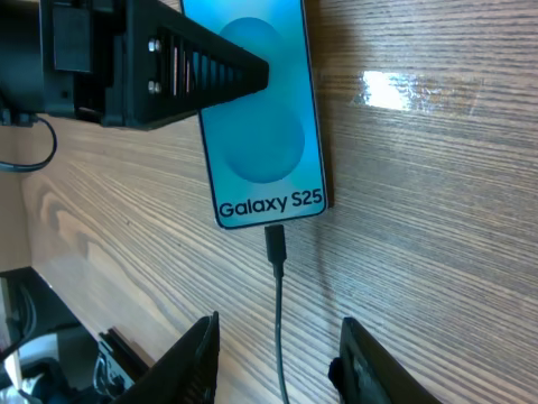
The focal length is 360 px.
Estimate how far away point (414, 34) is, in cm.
18.0
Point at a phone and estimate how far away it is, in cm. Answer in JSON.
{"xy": [261, 136], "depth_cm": 21.6}
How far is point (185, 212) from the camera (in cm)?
34.4
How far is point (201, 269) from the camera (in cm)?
34.2
